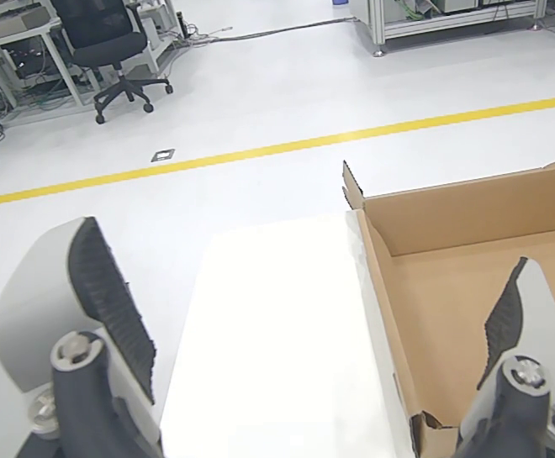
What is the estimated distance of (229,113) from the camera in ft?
8.529

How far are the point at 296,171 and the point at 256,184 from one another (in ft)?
0.652

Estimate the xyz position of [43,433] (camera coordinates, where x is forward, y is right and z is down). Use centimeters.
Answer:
(7.7, -4.5, 3.9)

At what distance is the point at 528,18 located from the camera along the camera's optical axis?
2899mm

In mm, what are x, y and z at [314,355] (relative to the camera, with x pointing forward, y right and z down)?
(349, 32, 111)

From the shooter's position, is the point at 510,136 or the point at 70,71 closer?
the point at 510,136

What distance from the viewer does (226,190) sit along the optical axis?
1900 mm

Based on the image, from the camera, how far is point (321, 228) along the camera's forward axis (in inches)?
19.19

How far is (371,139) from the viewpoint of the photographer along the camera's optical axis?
2000mm

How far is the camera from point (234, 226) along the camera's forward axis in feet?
5.530

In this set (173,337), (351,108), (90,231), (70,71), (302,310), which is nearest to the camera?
(90,231)

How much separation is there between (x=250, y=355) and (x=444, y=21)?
3140mm

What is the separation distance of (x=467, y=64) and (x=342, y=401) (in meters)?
2.710

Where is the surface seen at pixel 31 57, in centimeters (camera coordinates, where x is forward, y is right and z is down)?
(359.3, -215.6, -150.3)

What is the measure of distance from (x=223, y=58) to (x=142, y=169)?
1749mm

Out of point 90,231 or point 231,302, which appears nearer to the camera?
point 90,231

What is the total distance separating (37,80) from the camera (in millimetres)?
3717

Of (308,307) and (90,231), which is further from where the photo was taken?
(308,307)

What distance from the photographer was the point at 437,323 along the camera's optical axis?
33.9 cm

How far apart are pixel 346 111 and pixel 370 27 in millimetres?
1034

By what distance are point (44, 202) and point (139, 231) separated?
2.443ft

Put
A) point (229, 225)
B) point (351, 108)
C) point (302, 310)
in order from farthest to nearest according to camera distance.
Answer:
point (351, 108) → point (229, 225) → point (302, 310)

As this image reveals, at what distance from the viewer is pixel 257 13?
4.501m
